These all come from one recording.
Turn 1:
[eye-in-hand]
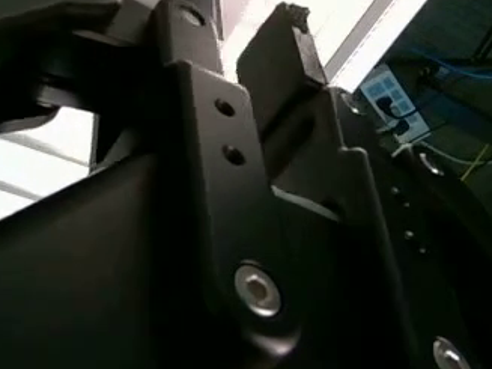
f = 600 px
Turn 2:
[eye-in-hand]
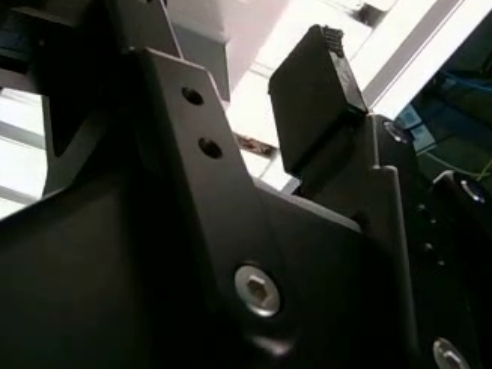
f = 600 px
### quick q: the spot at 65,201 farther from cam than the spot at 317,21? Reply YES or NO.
NO.

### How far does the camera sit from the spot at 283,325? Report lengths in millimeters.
70 millimeters.

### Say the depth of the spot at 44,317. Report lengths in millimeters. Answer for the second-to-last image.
65 millimeters.

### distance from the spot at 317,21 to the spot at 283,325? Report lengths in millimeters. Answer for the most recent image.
185 millimeters.

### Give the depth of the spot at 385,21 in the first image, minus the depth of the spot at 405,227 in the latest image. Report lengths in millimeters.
185 millimeters.

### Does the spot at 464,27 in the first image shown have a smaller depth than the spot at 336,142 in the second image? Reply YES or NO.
NO.

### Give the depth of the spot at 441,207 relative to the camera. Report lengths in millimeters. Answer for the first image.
122 millimeters.

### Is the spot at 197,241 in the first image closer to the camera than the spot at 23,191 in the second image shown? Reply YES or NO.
YES.

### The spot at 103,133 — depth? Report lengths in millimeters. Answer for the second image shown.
98 millimeters.

